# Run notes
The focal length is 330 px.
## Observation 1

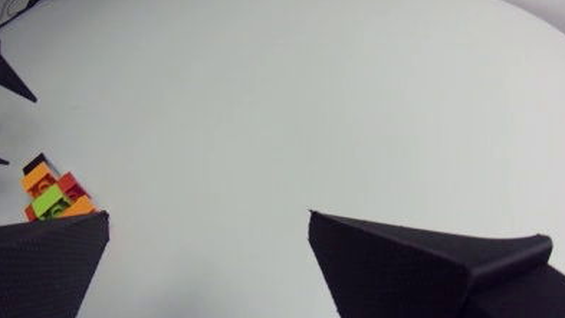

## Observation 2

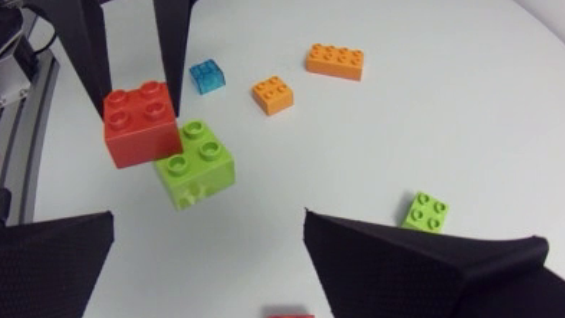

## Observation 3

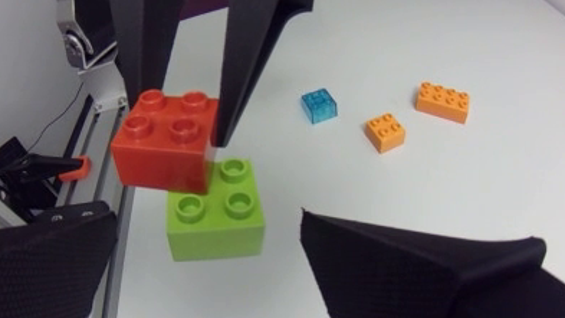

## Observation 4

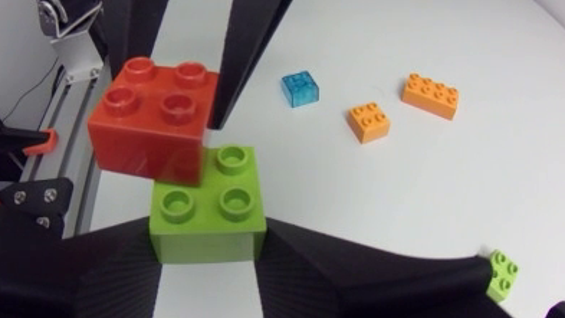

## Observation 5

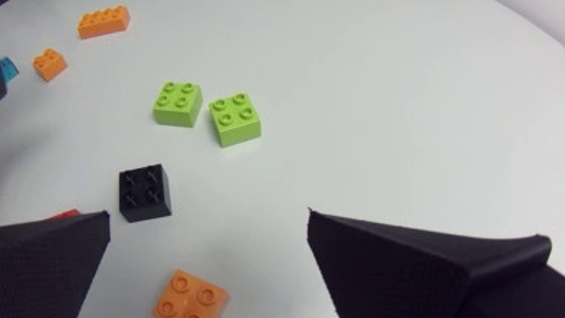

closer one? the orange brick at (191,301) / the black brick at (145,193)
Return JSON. {"estimate": "orange brick"}
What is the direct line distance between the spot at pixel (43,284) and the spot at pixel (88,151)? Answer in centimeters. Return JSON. {"estimate_cm": 21.5}
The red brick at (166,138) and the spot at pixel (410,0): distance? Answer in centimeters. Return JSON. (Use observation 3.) {"estimate_cm": 59.7}
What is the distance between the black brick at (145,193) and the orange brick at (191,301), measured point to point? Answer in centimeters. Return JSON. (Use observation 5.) {"estimate_cm": 7.7}
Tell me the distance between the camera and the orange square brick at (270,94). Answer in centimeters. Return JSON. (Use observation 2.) {"estimate_cm": 32.5}
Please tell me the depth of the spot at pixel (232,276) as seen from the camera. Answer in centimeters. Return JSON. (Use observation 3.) {"estimate_cm": 26.6}
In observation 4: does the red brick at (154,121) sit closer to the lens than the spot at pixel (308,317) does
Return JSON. {"estimate": false}
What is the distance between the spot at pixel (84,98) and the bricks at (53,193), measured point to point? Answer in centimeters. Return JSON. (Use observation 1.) {"estimate_cm": 22.3}
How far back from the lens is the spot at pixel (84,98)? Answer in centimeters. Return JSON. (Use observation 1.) {"estimate_cm": 40.1}
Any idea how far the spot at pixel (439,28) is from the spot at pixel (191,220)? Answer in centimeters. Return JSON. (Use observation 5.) {"estimate_cm": 35.9}
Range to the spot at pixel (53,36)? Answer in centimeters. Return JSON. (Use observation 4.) {"estimate_cm": 30.4}
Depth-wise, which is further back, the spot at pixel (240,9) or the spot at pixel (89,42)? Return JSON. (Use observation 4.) {"estimate": "spot at pixel (89,42)"}
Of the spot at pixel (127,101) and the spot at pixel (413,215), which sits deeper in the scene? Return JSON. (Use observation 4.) {"estimate": "spot at pixel (413,215)"}
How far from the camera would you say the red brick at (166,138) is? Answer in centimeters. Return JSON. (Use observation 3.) {"estimate_cm": 10.2}
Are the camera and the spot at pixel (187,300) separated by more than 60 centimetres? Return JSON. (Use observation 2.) {"estimate": false}
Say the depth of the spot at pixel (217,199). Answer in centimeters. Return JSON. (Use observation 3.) {"estimate_cm": 11.3}
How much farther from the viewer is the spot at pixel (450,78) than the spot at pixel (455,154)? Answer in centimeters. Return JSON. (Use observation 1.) {"estimate_cm": 6.6}
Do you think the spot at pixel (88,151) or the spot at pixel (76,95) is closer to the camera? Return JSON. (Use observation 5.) {"estimate": "spot at pixel (88,151)"}
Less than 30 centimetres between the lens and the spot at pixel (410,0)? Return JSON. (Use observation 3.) {"estimate": false}
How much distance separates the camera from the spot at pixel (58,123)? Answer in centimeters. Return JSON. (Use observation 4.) {"estimate_cm": 30.0}
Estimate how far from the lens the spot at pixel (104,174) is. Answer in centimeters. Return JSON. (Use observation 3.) {"estimate_cm": 31.5}
